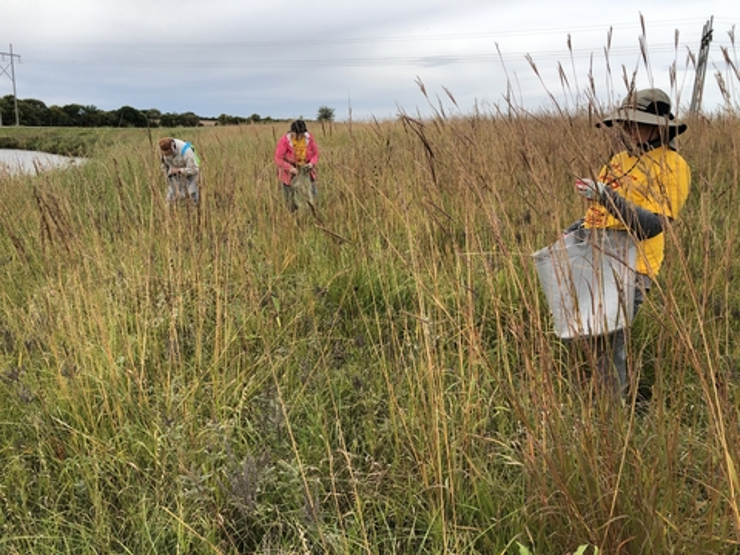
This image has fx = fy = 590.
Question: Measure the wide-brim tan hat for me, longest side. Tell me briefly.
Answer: 0.34 m.

